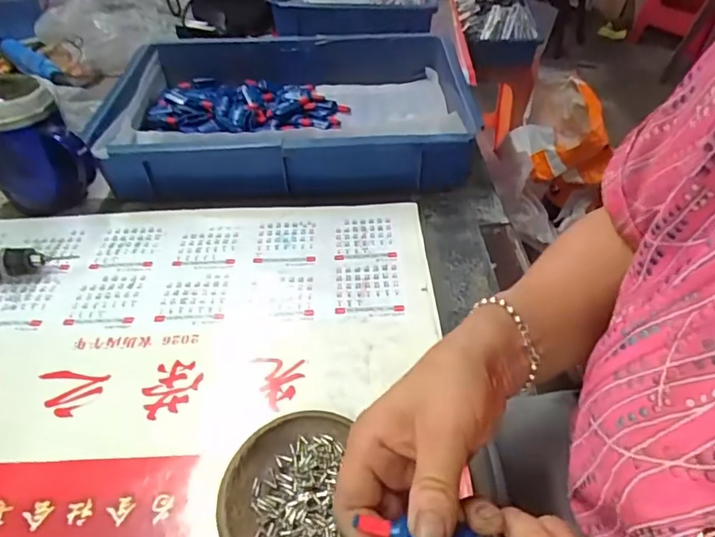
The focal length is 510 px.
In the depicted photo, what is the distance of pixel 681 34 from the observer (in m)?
2.274

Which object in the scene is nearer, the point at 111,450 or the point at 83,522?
the point at 83,522

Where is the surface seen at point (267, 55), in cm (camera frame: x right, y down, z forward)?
(-12.5, -29.6, 70.8)

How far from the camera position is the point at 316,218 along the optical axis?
1.827 ft

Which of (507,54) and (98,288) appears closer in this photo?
(98,288)

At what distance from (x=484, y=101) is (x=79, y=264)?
1.278 m

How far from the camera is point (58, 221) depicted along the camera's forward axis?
1.791ft

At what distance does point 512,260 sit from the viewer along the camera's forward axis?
0.500m

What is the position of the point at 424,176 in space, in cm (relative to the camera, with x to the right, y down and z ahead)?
(7.6, -10.5, 57.9)

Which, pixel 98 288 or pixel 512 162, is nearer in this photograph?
pixel 98 288

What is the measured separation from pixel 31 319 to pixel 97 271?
0.071m

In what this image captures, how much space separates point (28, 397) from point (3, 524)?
99 mm

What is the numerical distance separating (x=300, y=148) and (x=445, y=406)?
35.0 cm

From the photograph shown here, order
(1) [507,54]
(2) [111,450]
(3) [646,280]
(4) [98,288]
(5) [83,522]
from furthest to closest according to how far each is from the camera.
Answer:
(1) [507,54] > (4) [98,288] > (2) [111,450] > (5) [83,522] > (3) [646,280]

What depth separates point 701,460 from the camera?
21.5 cm

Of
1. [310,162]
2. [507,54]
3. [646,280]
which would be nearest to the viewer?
[646,280]

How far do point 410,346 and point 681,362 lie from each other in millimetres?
224

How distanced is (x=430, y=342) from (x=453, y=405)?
0.175 metres

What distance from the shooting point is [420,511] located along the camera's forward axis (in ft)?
0.759

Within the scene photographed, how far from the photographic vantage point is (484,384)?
0.267 meters

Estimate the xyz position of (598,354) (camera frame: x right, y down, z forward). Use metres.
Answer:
(0.132, 0.047, 0.279)

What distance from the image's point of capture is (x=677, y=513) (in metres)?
0.219

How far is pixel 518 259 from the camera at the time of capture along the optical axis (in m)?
0.500
